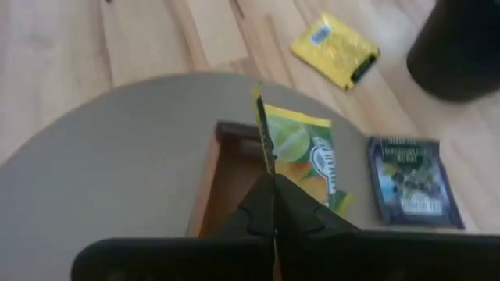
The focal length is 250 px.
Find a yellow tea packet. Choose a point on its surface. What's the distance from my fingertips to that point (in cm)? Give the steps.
Where the fingertips would meet: pixel (273, 185), depth: about 10.9 cm
Yellow tea packet: pixel (330, 46), depth: about 25.5 cm
Forward = object depth - fingertip depth = 25.5 - 10.9 = 14.6 cm
Right of the fingertips: about 7.3 cm
Down from the fingertips: about -11.5 cm
Total distance = sqrt(forward^2 + right^2 + down^2) = sqrt(14.6^2 + 7.3^2 + (-11.5)^2) = 20.0 cm
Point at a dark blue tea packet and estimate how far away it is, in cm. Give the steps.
Pixel: (414, 194)
Edge pixels: (397, 137), (423, 224)
Size in pixels = sqrt((423 - 397)^2 + (224 - 137)^2) = 91 px
True size: about 7.3 cm
Distance = focal length * true size / size in pixels = 250 * 7.3 / 91 = 20.1 cm
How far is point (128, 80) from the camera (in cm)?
24.4
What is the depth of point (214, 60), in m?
0.254
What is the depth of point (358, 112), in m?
0.236
